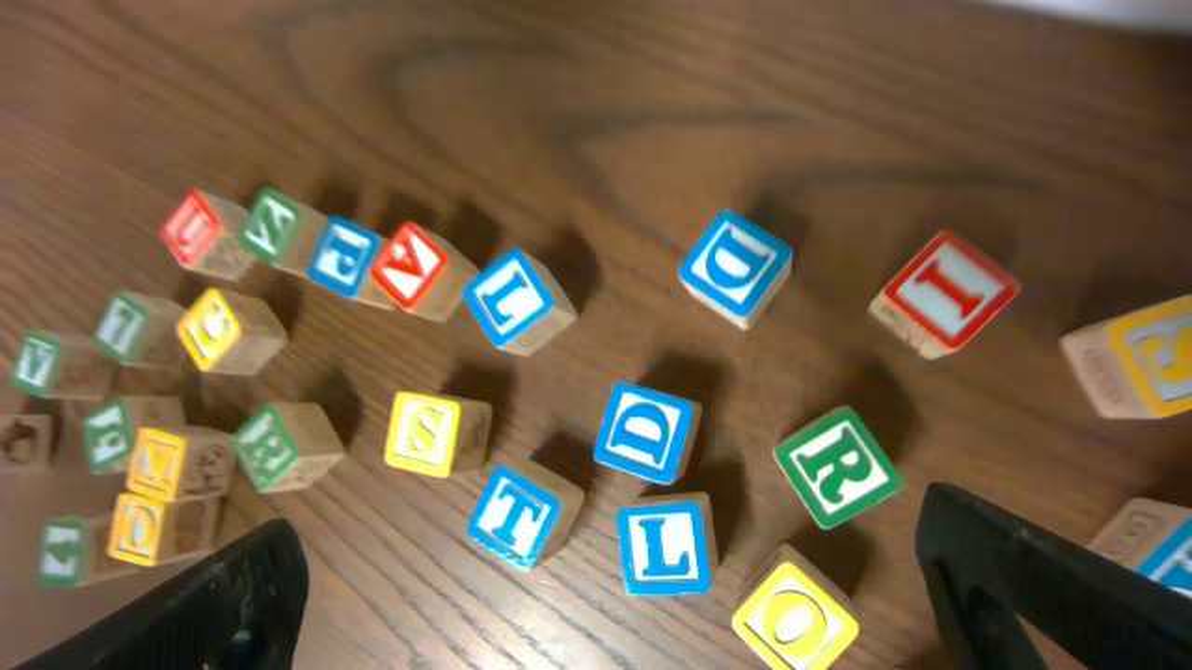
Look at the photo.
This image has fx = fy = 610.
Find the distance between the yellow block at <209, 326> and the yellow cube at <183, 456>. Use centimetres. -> approx. 6.2 centimetres
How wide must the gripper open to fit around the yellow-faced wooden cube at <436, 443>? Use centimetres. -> approx. 3.9 centimetres
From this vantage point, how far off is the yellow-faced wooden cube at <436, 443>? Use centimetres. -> approx. 24.1 centimetres
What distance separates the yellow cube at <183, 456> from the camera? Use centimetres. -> approx. 28.0 centimetres
